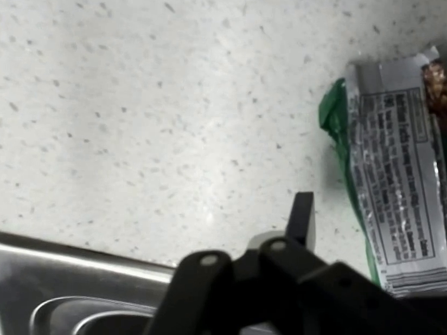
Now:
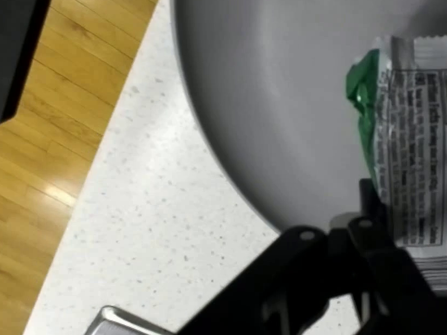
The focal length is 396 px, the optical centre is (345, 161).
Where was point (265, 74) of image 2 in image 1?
out of view
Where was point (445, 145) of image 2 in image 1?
moved
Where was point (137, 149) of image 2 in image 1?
out of view
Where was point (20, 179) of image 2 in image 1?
hidden
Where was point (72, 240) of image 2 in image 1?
out of view
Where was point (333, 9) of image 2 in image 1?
out of view
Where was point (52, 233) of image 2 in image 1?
hidden
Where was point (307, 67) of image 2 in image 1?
out of view
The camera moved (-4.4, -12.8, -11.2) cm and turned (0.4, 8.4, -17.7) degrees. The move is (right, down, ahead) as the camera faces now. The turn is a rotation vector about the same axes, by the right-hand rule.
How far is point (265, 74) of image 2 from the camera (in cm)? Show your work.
Match in image 1: out of view, so can't triangulate
Depth by eye ≈ 18.6 cm
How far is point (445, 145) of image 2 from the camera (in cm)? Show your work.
Match in image 1: it moved, so can't triangulate
Depth by eye ≈ 13.1 cm
